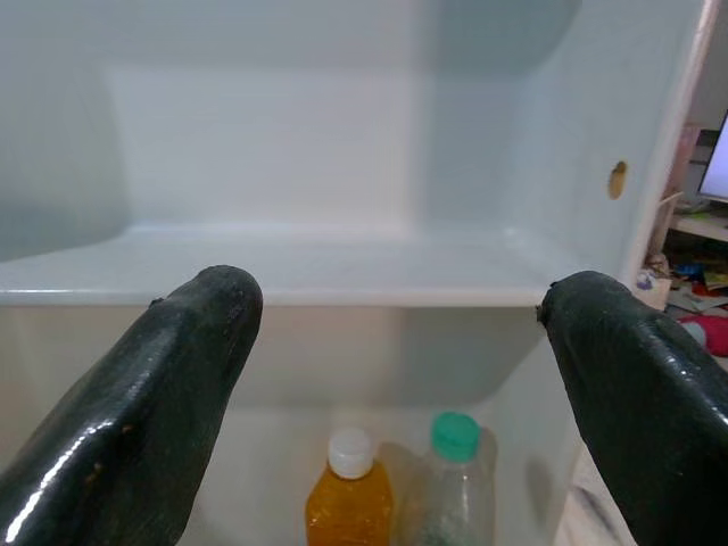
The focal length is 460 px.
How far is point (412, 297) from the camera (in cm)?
19.0
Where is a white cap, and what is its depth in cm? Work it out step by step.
Position in the image: (349, 444)
Opposite edges: (351, 428), (351, 479)
Apparent size = 479 - 428 = 51 px
Physical size: about 3.0 cm
Distance = focal length * physical size / apparent size = 460 * 3.0 / 51 = 27.1 cm
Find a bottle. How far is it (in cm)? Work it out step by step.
Position in the image: (349, 503)
Opposite edges: (314, 486), (389, 486)
Apparent size = 389 - 314 = 75 px
Physical size: about 4.8 cm
Distance = focal length * physical size / apparent size = 460 * 4.8 / 75 = 29.4 cm
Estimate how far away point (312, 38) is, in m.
0.208
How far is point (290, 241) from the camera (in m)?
0.236
